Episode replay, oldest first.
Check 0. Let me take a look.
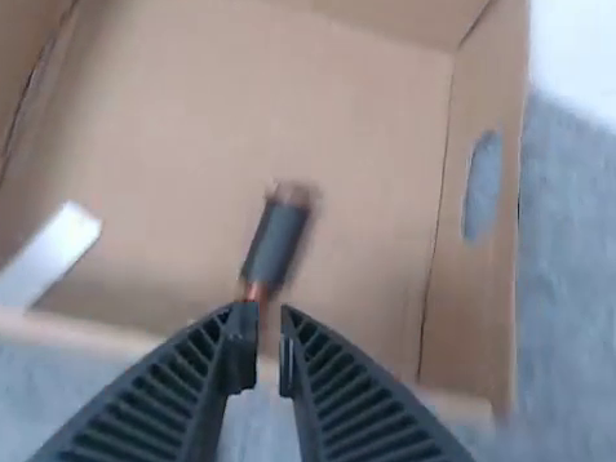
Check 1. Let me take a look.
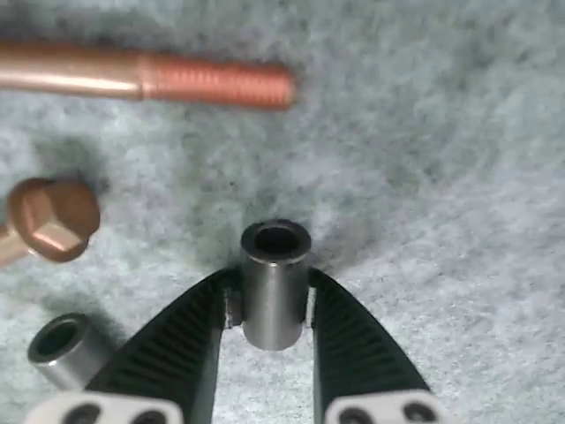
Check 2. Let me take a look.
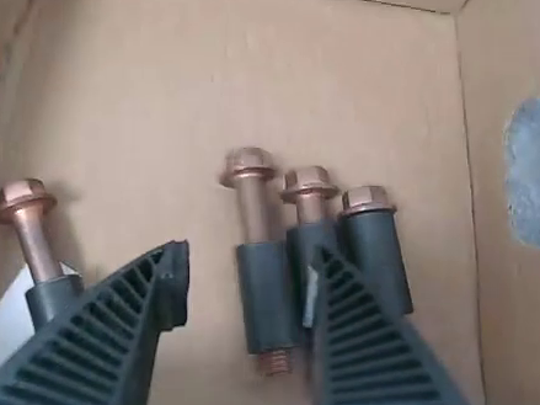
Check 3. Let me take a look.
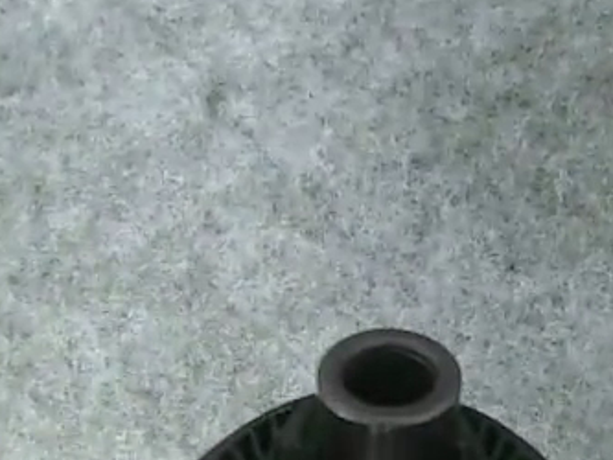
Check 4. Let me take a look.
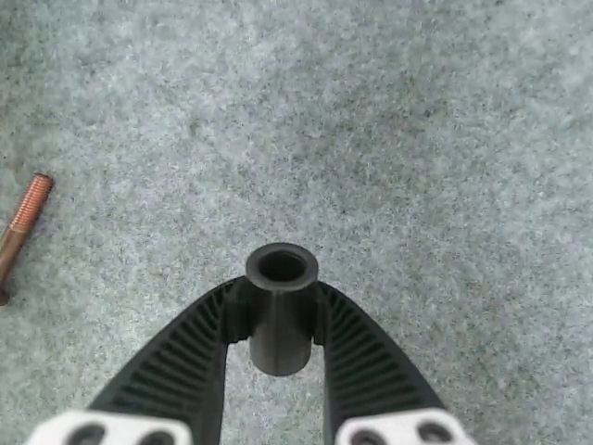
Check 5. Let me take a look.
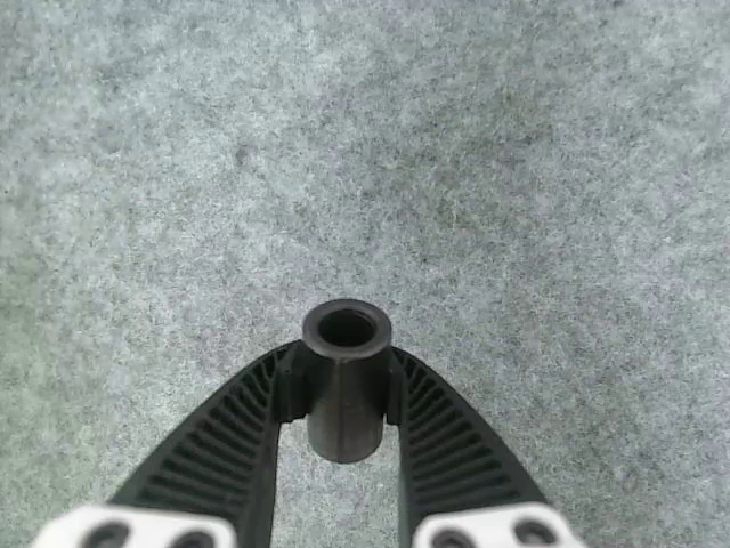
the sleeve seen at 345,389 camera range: 114 mm.
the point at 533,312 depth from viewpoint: 189 mm.
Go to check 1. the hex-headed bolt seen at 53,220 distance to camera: 85 mm.
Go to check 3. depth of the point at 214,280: 210 mm.
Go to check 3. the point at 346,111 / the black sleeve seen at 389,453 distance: 110 mm.
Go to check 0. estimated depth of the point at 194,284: 233 mm.
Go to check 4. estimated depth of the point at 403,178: 190 mm.
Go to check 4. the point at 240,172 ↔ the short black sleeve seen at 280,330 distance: 102 mm.
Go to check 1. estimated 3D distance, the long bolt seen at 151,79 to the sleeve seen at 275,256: 47 mm.
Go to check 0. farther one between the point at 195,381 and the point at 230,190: The point at 230,190.
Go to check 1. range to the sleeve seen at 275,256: 96 mm.
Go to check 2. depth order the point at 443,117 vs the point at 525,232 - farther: The point at 443,117.
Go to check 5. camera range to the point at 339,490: 200 mm.
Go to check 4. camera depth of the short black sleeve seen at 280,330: 118 mm.
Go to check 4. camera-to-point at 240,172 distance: 200 mm.
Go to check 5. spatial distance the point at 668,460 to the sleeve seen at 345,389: 137 mm.
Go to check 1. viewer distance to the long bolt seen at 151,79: 76 mm.
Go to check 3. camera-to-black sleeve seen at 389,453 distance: 109 mm.
